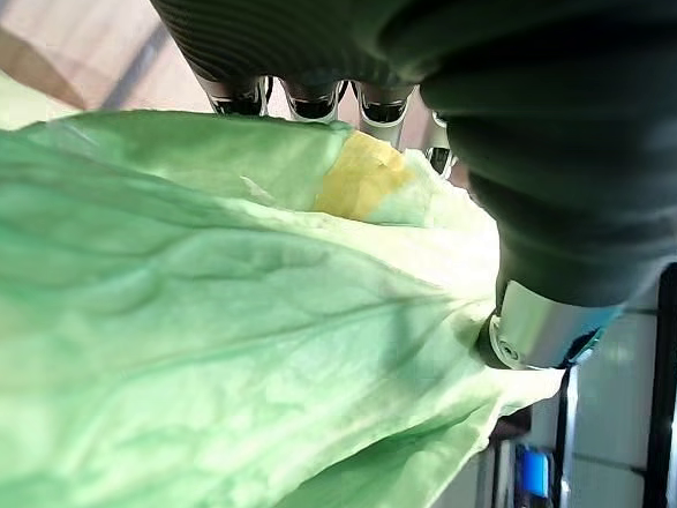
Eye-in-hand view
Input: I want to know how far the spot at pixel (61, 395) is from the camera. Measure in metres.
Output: 0.074 metres
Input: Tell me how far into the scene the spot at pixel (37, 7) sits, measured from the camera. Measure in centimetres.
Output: 20.1 centimetres
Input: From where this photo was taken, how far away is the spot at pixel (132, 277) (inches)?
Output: 3.4 inches
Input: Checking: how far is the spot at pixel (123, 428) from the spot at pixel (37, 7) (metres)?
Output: 0.239 metres
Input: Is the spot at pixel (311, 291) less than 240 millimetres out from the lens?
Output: yep
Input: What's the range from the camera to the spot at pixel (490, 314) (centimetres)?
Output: 9.9 centimetres
